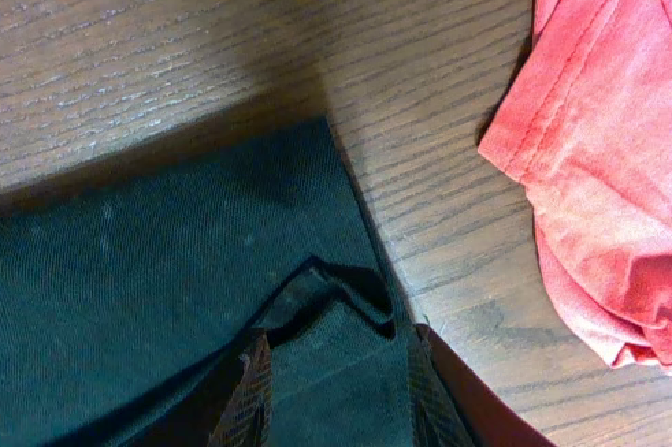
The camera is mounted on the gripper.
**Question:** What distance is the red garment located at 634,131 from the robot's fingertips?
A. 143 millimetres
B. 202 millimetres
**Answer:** A

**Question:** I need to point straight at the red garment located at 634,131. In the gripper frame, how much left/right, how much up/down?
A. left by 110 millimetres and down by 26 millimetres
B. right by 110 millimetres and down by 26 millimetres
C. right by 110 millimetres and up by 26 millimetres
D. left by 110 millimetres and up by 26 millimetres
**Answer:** C

